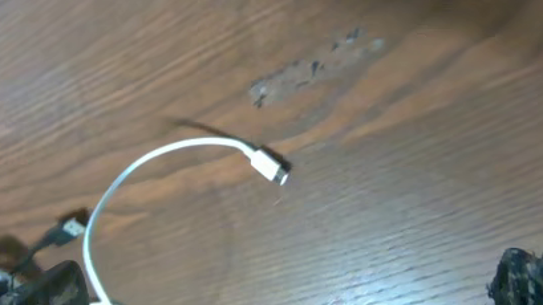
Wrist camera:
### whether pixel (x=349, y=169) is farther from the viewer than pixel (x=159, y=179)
nope

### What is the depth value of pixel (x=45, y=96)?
32.7 cm

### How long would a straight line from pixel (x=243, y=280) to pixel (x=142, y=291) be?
7.9 cm

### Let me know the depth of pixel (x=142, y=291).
29.5 cm

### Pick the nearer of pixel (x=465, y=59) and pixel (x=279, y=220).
pixel (x=465, y=59)

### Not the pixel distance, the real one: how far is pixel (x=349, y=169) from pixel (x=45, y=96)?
23.8 cm

